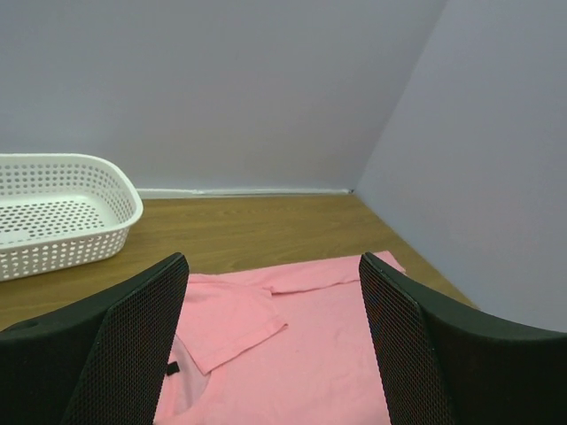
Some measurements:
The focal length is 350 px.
range to the point at (86, 18)	559 mm
the point at (273, 152) observed depth	914 mm
farther item, the point at (535, 27) vs the point at (37, 164)	the point at (535, 27)
